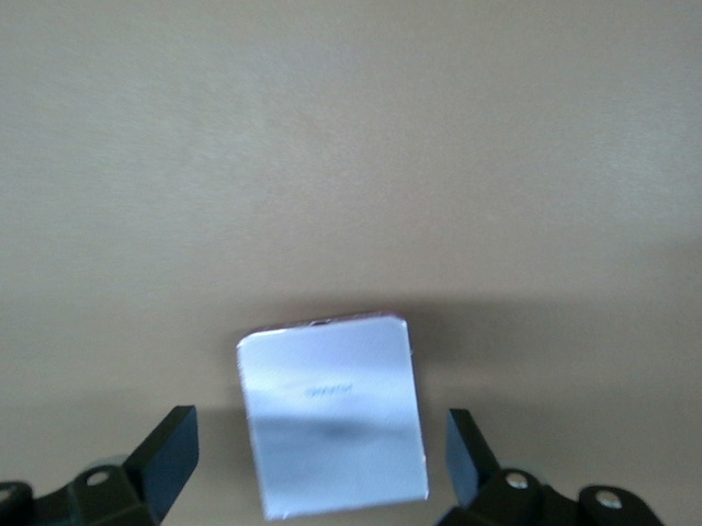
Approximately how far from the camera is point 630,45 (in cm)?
19.6

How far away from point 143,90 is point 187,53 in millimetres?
25

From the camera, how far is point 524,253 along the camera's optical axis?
7.81 inches

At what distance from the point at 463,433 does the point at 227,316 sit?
11.5cm

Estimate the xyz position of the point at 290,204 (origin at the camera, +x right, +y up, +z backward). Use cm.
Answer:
(-2.9, 2.7, -19.1)

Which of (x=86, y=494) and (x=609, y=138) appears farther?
(x=609, y=138)

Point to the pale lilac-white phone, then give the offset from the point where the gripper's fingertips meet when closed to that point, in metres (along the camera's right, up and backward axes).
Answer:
(332, 414), offset (0.002, -0.004, -0.016)

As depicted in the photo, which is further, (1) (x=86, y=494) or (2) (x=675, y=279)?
(2) (x=675, y=279)

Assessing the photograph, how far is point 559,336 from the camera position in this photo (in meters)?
0.20

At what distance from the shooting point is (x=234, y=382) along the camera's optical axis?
195 millimetres

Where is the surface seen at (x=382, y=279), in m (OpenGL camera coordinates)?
(0.013, -0.007, -0.196)

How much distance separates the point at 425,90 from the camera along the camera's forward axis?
0.19 m

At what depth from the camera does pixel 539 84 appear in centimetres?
19.5

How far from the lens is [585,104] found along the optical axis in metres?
0.20

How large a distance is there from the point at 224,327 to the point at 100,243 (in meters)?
0.07

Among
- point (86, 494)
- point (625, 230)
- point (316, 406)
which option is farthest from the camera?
point (625, 230)

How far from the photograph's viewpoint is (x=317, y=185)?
191 mm

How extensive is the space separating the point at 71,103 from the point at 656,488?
0.33 metres
